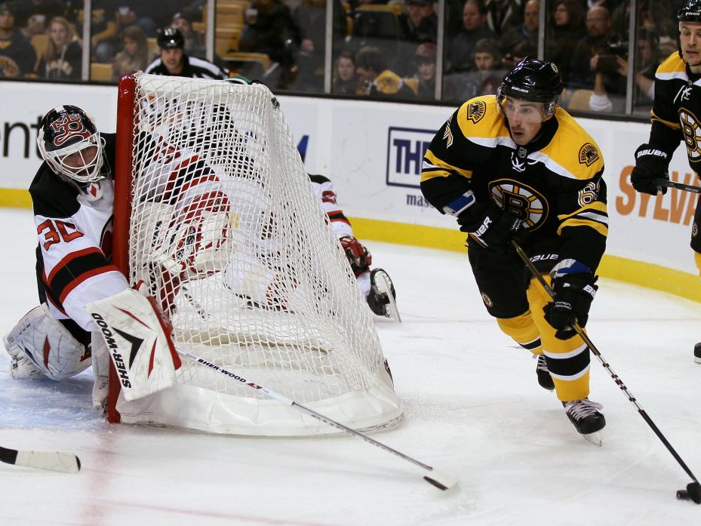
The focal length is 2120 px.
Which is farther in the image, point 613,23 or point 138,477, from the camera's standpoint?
point 613,23

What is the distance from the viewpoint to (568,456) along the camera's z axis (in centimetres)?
557

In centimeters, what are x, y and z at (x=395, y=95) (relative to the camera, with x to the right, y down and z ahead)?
(29, -105, 1337)

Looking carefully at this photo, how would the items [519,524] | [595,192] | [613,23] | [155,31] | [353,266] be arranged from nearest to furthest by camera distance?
1. [519,524]
2. [595,192]
3. [353,266]
4. [613,23]
5. [155,31]

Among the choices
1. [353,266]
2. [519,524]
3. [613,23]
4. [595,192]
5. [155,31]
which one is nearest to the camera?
[519,524]

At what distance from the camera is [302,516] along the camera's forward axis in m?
4.59

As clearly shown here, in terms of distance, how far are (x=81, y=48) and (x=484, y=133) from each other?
32.2 feet

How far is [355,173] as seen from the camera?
13148mm

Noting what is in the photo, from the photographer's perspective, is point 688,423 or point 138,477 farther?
point 688,423

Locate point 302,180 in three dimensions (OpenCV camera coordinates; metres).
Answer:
(-0.14, -0.24, 6.21)

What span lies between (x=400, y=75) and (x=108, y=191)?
25.7 ft

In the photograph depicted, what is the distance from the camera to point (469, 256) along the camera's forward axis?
6331 millimetres

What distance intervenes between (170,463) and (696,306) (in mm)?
5123

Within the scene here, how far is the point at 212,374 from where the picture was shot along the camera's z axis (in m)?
5.93

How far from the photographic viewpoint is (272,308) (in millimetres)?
5946

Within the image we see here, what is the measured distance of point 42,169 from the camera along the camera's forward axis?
5.79m

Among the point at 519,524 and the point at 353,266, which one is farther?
the point at 353,266

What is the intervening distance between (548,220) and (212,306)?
3.14 feet

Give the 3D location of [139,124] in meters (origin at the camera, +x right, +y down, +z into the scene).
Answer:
(-0.56, -0.36, 5.61)

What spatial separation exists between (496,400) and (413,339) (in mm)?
1664

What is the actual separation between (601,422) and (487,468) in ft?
1.31

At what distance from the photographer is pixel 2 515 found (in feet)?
14.8

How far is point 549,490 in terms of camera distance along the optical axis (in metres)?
5.06
